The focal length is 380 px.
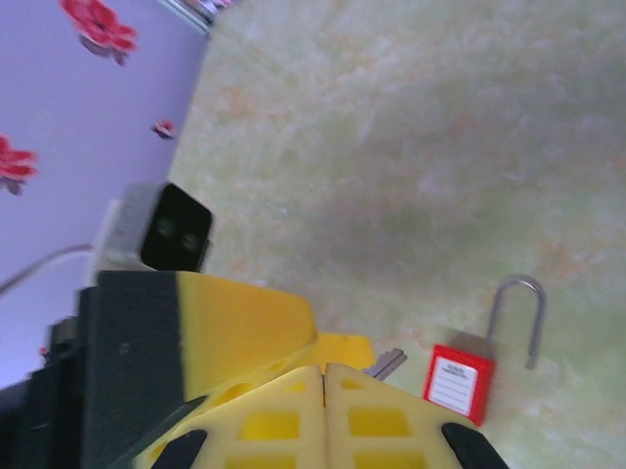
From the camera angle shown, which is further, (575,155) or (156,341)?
(575,155)

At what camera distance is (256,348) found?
0.349 feet

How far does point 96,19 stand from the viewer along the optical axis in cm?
62.5

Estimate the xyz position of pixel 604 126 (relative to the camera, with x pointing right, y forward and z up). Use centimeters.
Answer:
(19.3, 25.2, 7.3)

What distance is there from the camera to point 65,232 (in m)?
0.630

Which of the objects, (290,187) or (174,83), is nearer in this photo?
(290,187)

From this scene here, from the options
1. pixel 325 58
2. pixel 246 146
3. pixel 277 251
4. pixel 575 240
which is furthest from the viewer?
pixel 246 146

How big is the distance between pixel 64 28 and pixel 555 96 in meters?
0.692

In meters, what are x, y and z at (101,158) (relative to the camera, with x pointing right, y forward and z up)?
(-0.373, 0.657, 0.133)

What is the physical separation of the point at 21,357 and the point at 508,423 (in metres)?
0.703

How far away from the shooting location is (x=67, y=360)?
0.404 feet

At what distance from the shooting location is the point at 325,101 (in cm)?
43.6

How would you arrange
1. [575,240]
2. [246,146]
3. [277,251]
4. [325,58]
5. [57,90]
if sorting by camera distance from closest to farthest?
1. [575,240]
2. [277,251]
3. [325,58]
4. [246,146]
5. [57,90]

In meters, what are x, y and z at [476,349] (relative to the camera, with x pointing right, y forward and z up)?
(0.115, 0.270, -0.081)

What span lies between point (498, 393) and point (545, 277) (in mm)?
85

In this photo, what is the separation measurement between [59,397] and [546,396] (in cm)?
26.0

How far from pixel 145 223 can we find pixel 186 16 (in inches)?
28.04

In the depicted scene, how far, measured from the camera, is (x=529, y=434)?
0.238 m

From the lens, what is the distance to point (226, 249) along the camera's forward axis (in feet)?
1.603

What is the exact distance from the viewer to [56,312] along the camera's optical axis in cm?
63.4

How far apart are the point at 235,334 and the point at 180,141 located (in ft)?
2.005

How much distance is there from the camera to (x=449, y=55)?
343 mm

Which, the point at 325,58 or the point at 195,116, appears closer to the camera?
the point at 325,58
